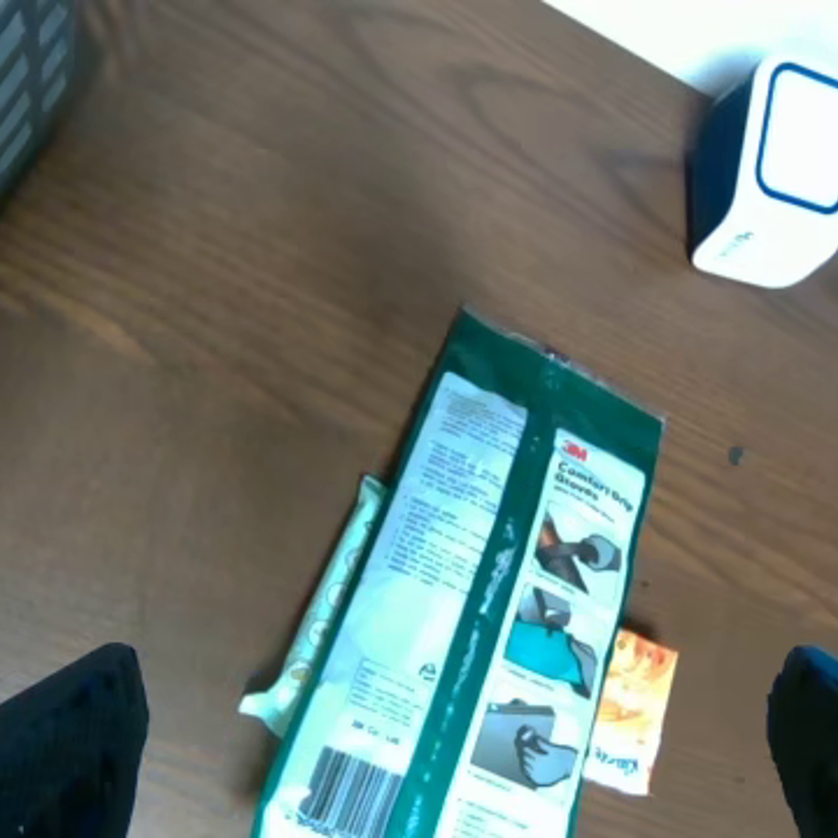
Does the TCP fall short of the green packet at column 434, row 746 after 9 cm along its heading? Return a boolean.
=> true
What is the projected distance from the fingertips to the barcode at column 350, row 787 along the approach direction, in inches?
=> 5.5 in
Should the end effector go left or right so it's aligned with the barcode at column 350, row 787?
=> left
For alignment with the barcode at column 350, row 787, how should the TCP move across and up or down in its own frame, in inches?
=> 1.6 in to the left, 7.8 in down
